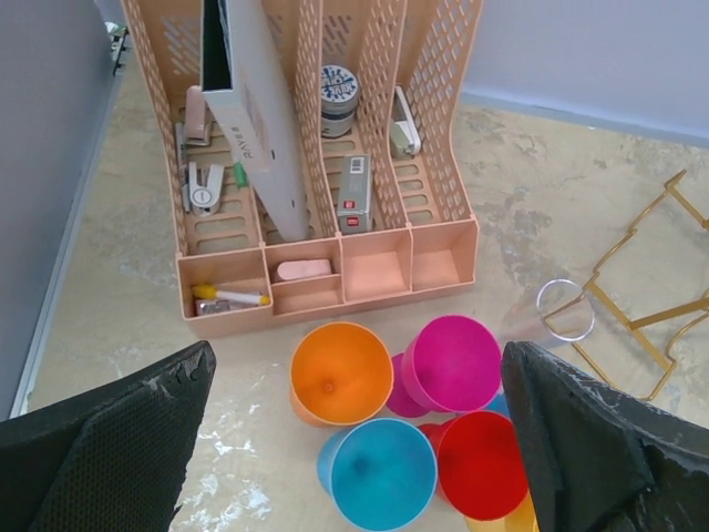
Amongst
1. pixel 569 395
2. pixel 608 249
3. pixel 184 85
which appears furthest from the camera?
pixel 608 249

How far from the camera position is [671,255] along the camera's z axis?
0.681 meters

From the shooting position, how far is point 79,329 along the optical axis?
1.730 feet

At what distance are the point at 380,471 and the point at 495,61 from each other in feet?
1.854

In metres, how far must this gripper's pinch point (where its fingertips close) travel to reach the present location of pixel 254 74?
0.292

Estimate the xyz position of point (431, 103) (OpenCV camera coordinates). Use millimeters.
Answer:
(99, -206, 601)

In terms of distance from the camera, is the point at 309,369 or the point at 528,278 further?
the point at 528,278

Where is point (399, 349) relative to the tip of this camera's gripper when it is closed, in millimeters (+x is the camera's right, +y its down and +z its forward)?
(51, 74, 421)

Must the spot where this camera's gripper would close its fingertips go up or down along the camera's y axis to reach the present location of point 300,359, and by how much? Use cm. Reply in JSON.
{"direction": "down", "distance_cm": 5.3}

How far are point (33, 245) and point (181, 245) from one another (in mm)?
158

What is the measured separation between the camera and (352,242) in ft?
1.724

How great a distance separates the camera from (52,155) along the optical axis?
54.5 cm

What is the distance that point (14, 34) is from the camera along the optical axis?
0.468 metres

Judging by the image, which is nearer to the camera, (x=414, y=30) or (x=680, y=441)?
(x=680, y=441)

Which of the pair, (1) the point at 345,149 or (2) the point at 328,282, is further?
(1) the point at 345,149

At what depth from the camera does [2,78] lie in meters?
0.456

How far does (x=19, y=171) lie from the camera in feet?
1.616

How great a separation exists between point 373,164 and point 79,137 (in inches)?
13.96

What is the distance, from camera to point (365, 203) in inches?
20.72

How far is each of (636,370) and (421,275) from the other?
0.319 metres

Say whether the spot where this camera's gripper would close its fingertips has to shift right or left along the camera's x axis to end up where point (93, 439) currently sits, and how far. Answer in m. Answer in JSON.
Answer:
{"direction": "left", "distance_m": 0.052}

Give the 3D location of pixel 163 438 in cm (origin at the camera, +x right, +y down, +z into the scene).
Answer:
(-4.6, 4.1, 11.7)

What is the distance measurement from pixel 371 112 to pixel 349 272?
0.203 meters

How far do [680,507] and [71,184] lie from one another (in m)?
0.650

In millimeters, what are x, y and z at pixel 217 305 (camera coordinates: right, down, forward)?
(-148, 43, 533)

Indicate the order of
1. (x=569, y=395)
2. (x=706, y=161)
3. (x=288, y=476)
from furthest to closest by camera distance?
(x=706, y=161)
(x=288, y=476)
(x=569, y=395)

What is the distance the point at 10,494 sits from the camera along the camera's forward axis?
0.237 ft
